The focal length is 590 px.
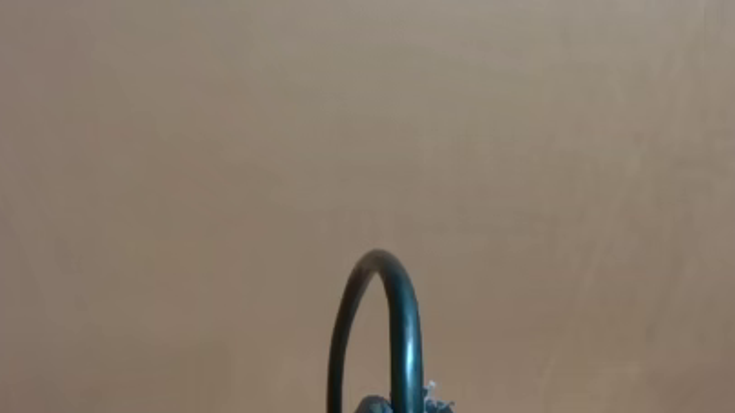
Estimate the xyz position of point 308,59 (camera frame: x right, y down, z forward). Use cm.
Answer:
(-5.0, -12.8, 52.4)

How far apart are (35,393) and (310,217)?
13.92 inches

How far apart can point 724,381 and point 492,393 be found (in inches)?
15.36

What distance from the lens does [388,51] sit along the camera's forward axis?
0.531m

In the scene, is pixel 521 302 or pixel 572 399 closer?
pixel 521 302

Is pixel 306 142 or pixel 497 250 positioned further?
pixel 497 250

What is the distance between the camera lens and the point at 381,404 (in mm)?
88

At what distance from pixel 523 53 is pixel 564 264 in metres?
0.268

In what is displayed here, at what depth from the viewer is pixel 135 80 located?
512mm

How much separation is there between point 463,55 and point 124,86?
11.60 inches

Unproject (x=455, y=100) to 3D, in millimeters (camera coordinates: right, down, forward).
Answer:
(85, -101, 564)

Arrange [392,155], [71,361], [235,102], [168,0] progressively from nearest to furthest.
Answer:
[168,0] < [235,102] < [392,155] < [71,361]

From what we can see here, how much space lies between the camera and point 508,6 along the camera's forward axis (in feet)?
1.730

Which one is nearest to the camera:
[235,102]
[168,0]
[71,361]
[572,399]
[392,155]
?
[168,0]

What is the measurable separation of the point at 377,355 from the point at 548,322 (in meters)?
0.220

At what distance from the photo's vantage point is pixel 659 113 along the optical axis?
0.607 m

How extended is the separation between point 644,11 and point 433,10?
8.29 inches

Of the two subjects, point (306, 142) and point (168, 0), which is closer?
point (168, 0)

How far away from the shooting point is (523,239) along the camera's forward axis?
0.658 m

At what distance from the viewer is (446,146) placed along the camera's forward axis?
1.922 feet

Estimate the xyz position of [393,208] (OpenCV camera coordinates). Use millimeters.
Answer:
(28, 2, 611)

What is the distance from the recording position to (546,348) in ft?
2.463

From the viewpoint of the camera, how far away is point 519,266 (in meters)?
0.677
